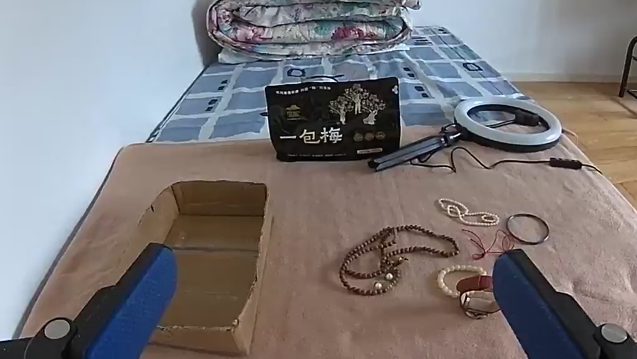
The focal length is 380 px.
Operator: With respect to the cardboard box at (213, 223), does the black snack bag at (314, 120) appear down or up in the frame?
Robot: up
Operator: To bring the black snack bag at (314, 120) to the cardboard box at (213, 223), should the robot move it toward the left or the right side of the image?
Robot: left
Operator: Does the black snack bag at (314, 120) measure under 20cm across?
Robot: Yes
